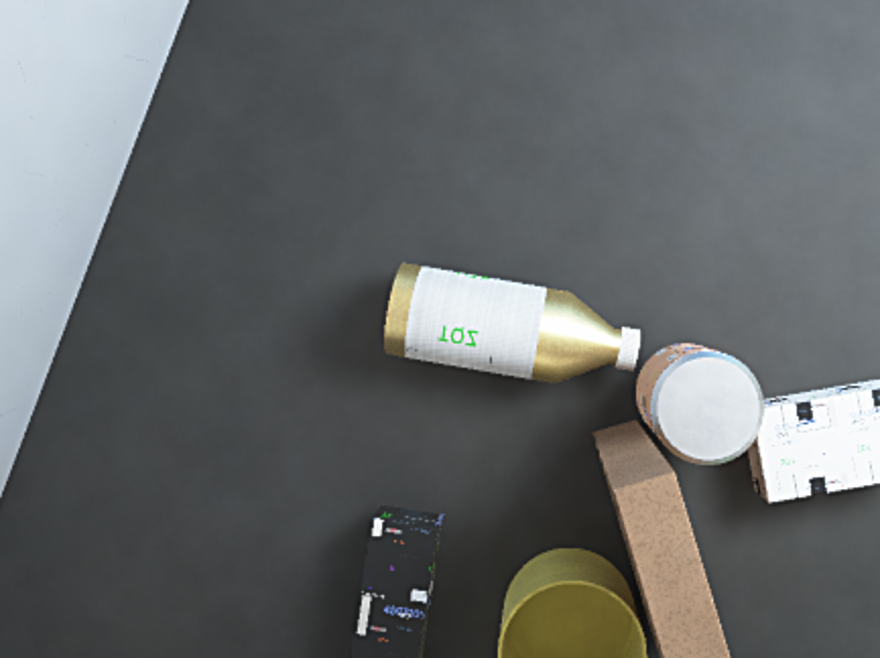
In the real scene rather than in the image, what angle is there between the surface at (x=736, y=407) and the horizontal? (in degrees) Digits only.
0
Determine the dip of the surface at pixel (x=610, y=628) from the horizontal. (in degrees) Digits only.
0
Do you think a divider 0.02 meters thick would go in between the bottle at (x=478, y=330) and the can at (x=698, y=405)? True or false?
False
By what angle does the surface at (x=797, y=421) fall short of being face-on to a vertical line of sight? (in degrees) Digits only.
0
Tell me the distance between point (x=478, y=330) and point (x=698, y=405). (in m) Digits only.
0.16
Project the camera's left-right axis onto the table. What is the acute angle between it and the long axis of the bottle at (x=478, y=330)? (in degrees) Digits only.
10
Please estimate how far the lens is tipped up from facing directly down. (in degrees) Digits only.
6
